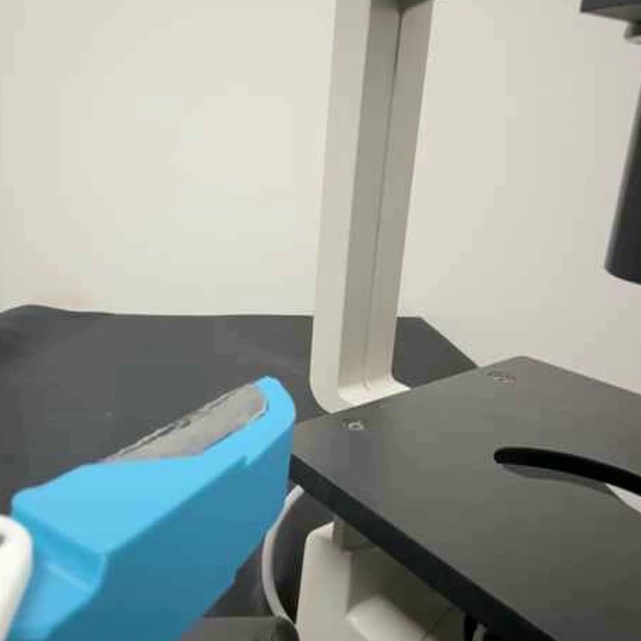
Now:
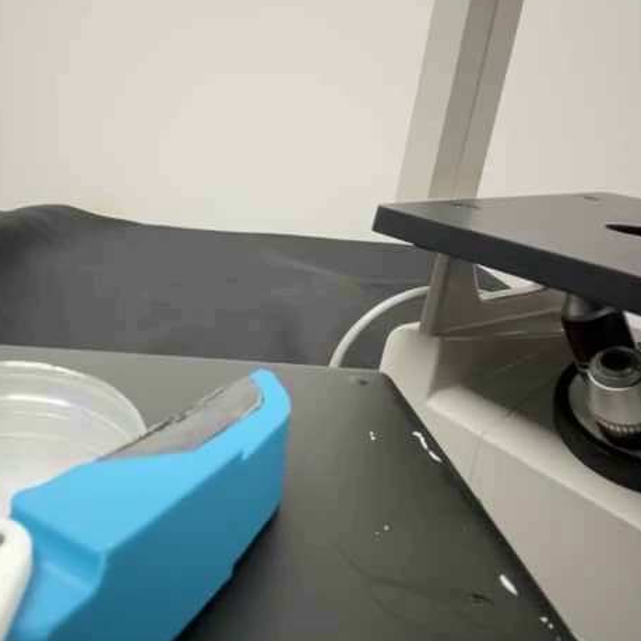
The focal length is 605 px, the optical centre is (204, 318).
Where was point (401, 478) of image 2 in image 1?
out of view
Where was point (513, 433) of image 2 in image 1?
out of view
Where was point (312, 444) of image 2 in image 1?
out of view
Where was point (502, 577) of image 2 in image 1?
out of view
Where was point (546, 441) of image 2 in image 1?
out of view
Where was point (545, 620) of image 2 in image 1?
out of view
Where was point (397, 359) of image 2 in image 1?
[313, 573]
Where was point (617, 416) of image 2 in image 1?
out of view
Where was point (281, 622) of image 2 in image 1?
out of view
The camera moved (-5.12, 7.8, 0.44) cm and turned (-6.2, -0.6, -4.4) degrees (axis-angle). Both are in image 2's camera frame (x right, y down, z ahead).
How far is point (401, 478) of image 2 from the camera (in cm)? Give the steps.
Match in image 1: out of view, so can't triangulate
Estimated depth ≈ 18.8 cm
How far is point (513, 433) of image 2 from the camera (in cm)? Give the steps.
Match in image 1: out of view, so can't triangulate
Estimated depth ≈ 28.1 cm
